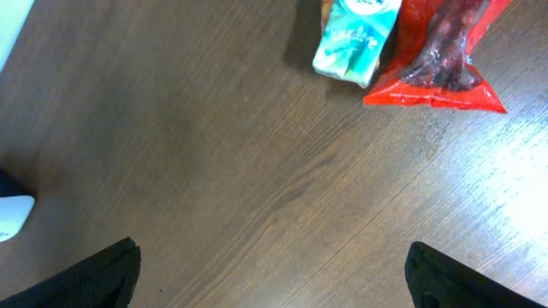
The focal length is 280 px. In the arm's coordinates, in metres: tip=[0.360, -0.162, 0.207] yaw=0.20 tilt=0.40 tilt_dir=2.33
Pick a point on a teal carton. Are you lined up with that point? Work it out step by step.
Teal carton: at (355, 38)
Where the gripper would land: (315, 167)
Error right in the image ≈ 0.035 m
Error up in the image ≈ 0.118 m
Image right, in the arm's axes = (cos(yaw), sin(yaw)) = (cos(0.20), sin(0.20)) = (0.980, 0.199)
Image up, in the arm's axes = (-sin(yaw), cos(yaw)) = (-0.199, 0.980)
Move = error right × image right + error up × image up = 0.035 × (0.980, 0.199) + 0.118 × (-0.199, 0.980) = (0.011, 0.123) m
New position = tip + move = (0.360, -0.162) + (0.011, 0.123) = (0.371, -0.039) m
Distance to move = √(0.011² + 0.123²) = 0.123 m
Lined up (within 0.02 m)? 0.123 ≥ 0.02, so no
